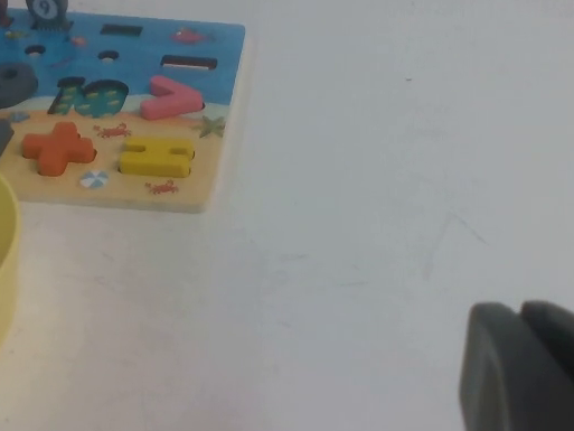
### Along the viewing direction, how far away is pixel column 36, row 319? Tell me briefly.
Its depth is about 0.26 metres.

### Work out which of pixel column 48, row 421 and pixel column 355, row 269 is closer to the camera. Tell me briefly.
Pixel column 48, row 421 is in front.

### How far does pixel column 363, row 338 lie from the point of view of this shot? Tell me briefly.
Somewhere near 0.27 metres.

